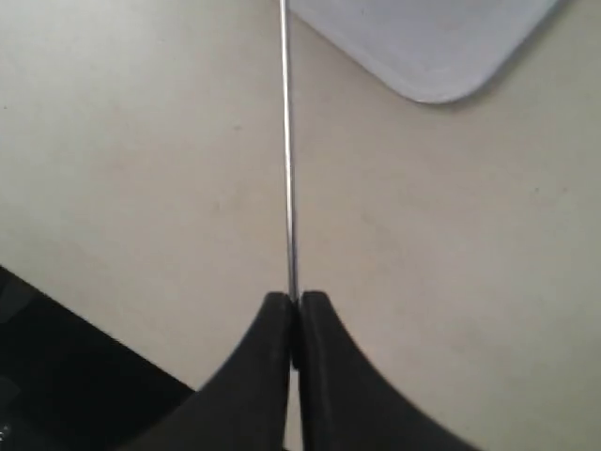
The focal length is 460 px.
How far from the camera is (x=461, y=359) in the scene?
0.851ft

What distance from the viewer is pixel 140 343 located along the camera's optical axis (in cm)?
30.4

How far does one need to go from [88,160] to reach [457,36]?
0.227m

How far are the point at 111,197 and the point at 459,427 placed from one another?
24.9 centimetres

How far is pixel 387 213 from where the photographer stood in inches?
10.10

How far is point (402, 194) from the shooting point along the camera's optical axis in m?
0.253

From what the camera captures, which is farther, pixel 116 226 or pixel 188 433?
pixel 116 226

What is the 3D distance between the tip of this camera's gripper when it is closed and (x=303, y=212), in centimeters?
15.0

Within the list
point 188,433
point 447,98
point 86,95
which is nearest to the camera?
point 188,433

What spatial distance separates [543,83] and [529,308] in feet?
0.381

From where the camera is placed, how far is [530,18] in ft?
0.722

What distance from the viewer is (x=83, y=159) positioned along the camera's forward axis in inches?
11.60

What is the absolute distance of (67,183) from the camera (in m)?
0.300

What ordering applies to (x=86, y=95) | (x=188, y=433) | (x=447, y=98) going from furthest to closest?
1. (x=86, y=95)
2. (x=447, y=98)
3. (x=188, y=433)

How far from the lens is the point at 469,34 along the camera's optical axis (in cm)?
23.2

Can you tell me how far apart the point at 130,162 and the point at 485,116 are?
0.678 ft

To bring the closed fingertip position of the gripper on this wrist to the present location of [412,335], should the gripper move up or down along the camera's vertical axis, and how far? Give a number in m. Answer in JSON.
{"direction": "down", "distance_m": 0.042}

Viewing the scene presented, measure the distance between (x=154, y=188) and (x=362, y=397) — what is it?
0.239 m

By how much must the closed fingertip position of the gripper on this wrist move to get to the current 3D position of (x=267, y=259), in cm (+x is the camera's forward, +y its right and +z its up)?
(15.7, -1.9, -0.1)

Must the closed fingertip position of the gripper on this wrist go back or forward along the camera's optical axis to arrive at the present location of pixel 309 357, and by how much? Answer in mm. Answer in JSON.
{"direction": "back", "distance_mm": 29}

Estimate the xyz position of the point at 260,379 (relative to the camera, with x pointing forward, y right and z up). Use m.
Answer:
(0.078, -0.006, -0.029)

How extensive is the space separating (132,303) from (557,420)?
258 mm

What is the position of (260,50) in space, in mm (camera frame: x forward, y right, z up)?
(259, -21, 86)

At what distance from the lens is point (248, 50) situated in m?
0.260

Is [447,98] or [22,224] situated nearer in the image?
[447,98]

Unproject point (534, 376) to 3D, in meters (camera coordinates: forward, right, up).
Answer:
(0.252, 0.127, -0.092)

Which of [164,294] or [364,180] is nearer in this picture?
[364,180]
